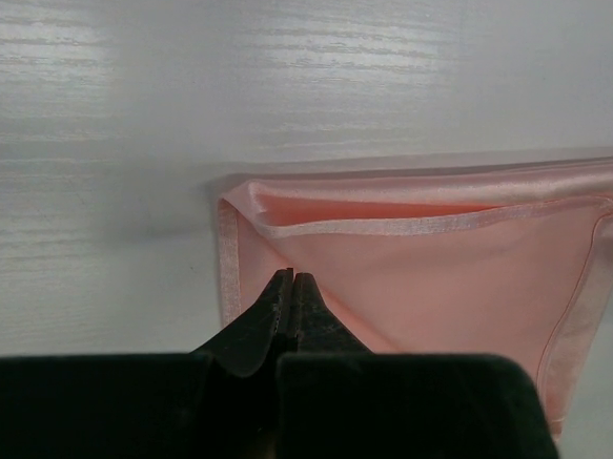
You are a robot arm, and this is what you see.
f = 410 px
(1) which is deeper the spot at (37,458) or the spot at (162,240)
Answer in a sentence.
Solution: My answer is the spot at (162,240).
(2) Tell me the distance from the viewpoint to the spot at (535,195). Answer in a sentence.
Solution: It's 21.2 centimeters away.
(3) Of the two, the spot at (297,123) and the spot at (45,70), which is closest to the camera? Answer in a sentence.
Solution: I'd say the spot at (45,70).
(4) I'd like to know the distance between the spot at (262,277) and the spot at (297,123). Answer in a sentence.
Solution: The distance is about 6.9 centimeters.
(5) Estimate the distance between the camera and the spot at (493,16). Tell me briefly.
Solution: Close to 17.3 centimeters.
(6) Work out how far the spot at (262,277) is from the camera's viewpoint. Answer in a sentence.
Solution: That's 18.6 centimeters.
